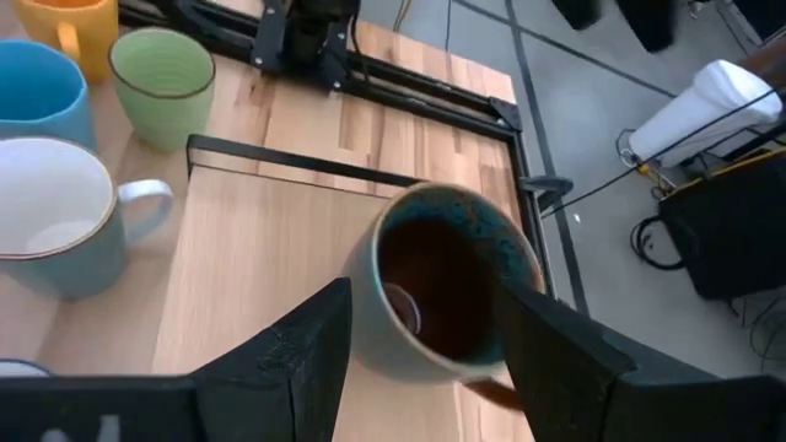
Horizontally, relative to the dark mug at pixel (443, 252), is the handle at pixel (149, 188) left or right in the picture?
left
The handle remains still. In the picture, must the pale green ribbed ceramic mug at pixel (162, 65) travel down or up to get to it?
down
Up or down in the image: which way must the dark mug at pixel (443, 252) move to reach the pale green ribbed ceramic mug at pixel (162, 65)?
up
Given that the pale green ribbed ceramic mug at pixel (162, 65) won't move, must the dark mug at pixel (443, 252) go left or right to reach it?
left
